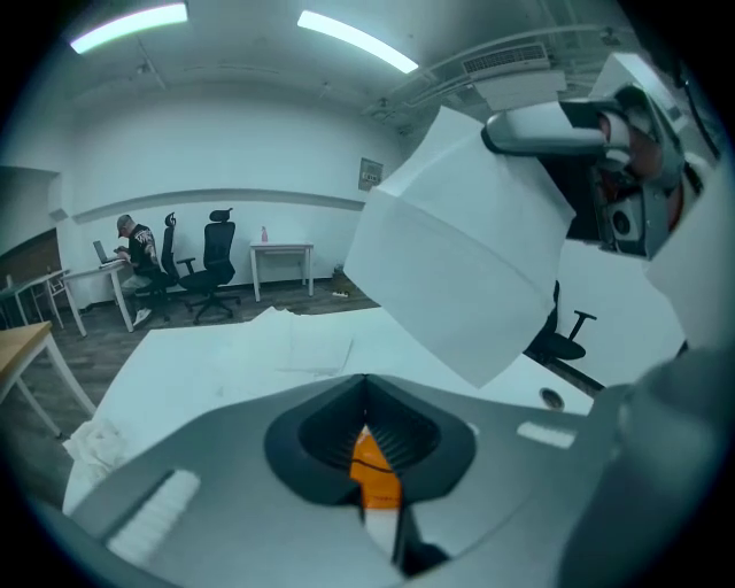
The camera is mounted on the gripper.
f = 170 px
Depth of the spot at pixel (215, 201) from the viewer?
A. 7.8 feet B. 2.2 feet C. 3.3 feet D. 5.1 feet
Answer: D
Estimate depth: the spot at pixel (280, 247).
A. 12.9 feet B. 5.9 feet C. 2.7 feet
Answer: B
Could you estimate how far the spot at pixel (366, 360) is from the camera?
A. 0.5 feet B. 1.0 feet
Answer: B
